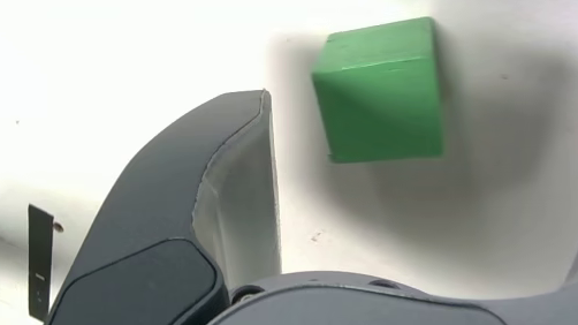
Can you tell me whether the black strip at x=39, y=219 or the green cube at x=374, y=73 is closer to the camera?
the green cube

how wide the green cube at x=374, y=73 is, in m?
0.040 m

